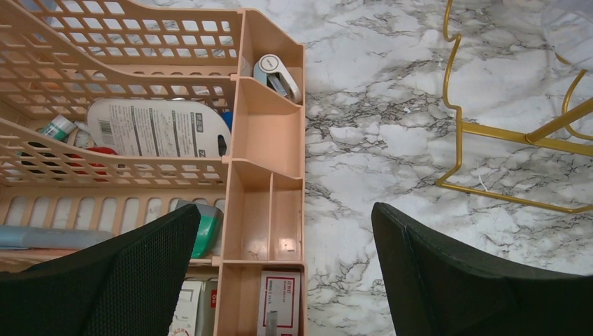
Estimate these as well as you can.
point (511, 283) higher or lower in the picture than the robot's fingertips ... Lower
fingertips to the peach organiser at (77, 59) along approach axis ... 153 mm
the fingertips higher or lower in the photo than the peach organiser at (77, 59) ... Lower
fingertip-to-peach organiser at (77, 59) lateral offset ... Left: 178 mm
